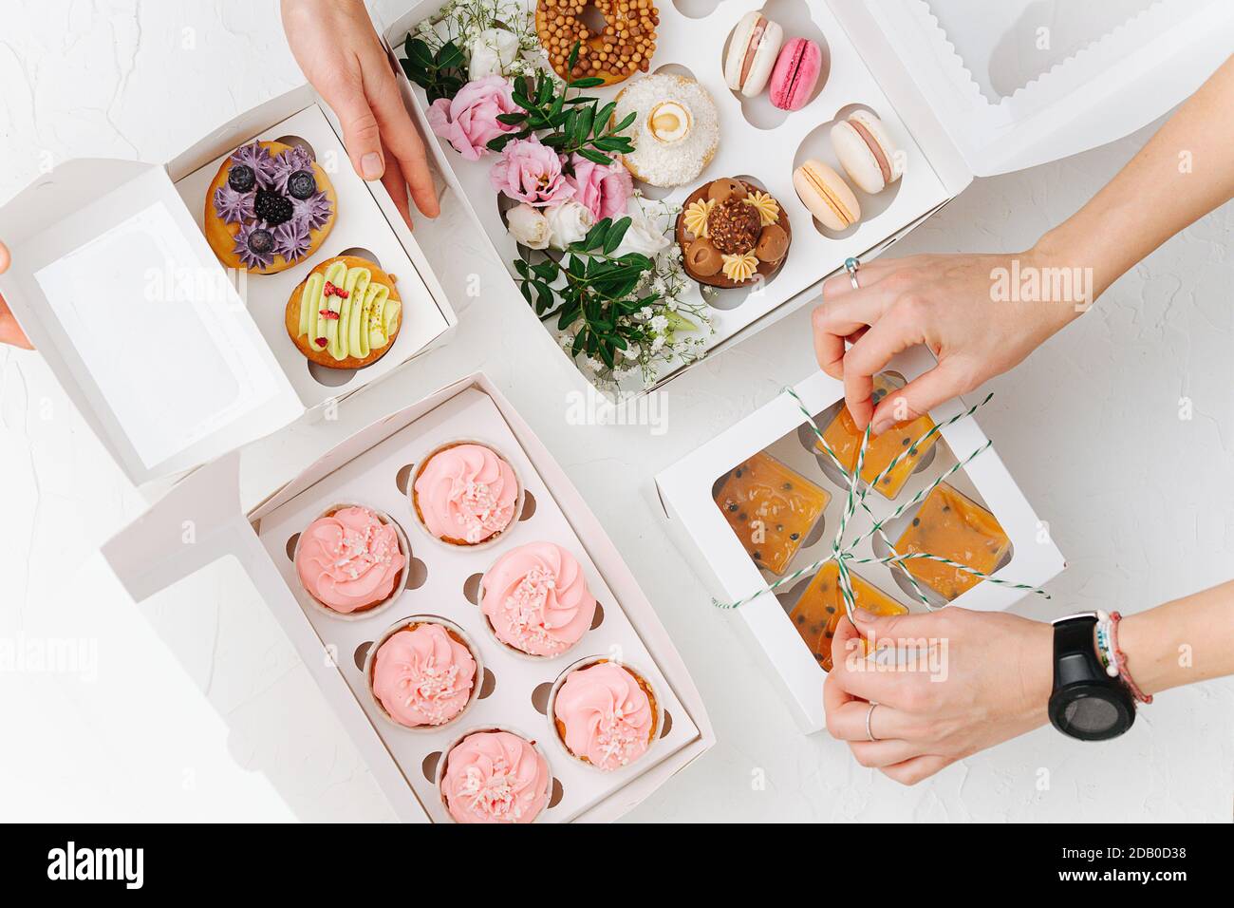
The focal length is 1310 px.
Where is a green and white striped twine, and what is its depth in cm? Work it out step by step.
Pixel: (876, 526)
Endpoints: (720, 608), (992, 443)
Size in the image = √((992 − 720)² + (608 − 443)²) = 318 px
Physical size ≈ 17.0 cm
Distance = focal length × physical size / size in the image = 1310 × 17.0 / 318 = 70.0 cm
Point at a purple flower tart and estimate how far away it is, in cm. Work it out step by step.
Pixel: (270, 208)
Endpoints: (220, 261), (312, 160)
Size in the image = √((312 − 220)² + (261 − 160)²) = 137 px
Physical size ≈ 7.9 cm
Distance = focal length × physical size / size in the image = 1310 × 7.9 / 137 = 75.5 cm
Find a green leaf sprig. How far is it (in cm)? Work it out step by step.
Pixel: (591, 291)
Endpoints: (569, 245), (620, 349)
Size in the image = √((620 − 569)² + (349 − 245)²) = 116 px
Physical size ≈ 6.7 cm
Distance = focal length × physical size / size in the image = 1310 × 6.7 / 116 = 75.7 cm
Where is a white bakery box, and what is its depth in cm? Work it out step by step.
Pixel: (428, 593)
Endpoints: (181, 480), (710, 742)
Size in the image = √((710 − 181)² + (742 − 480)²) = 590 px
Physical size ≈ 33.8 cm
Distance = focal length × physical size / size in the image = 1310 × 33.8 / 590 = 75.0 cm
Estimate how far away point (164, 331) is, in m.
0.730
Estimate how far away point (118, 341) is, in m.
0.729
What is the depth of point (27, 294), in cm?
72.9
